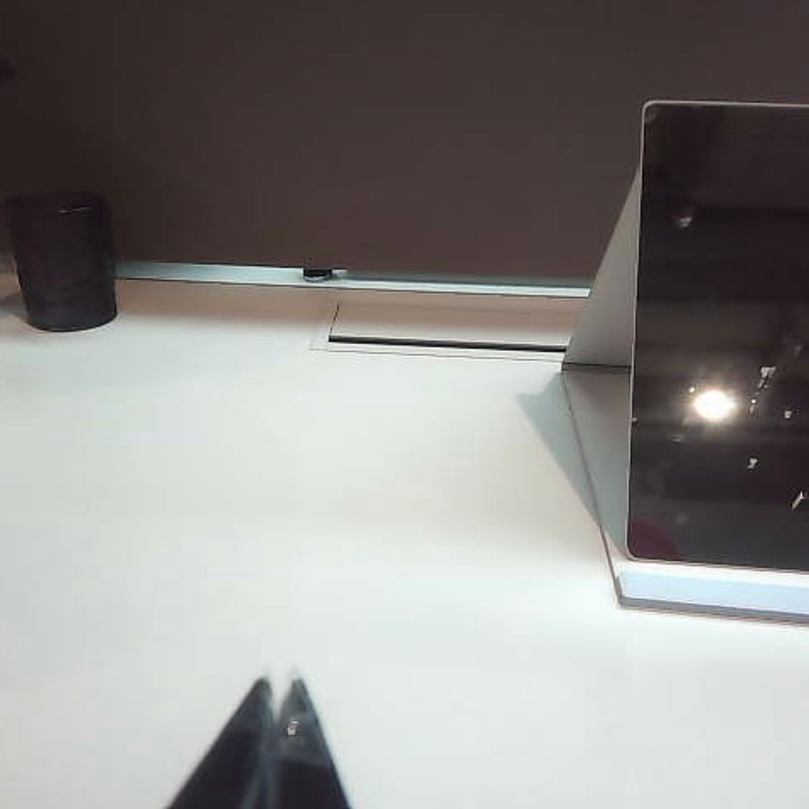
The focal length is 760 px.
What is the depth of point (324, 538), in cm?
39.2
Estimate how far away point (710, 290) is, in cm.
38.3
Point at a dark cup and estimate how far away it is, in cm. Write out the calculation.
Pixel: (63, 245)
Opposite edges: (55, 192), (70, 329)
Span in pixels = sqrt((70 - 55)^2 + (329 - 192)^2) = 138 px
True span: about 11.1 cm
Distance = focal length * true span / span in pixels = 760 * 11.1 / 138 = 61.1 cm
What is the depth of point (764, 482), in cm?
37.8
